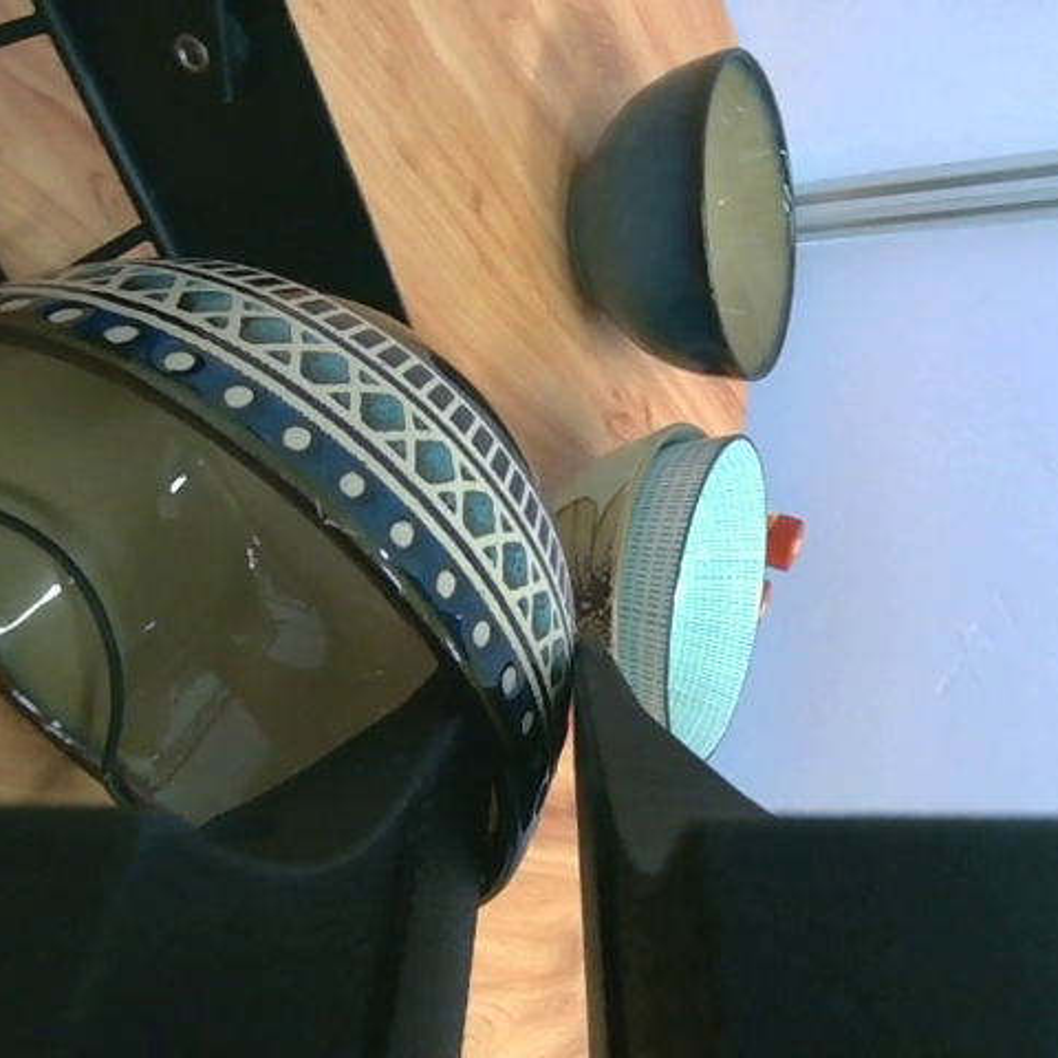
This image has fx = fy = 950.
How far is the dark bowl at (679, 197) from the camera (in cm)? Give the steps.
True span ≈ 10.6 cm
Edges: (681, 67), (681, 366)
Span in pixels = 366 - 67 = 299 px
Distance = focal length × true span / span in pixels = 950 × 10.6 / 299 = 33.7 cm
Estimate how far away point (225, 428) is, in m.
0.10
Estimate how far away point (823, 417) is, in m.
0.63
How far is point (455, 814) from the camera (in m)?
0.10
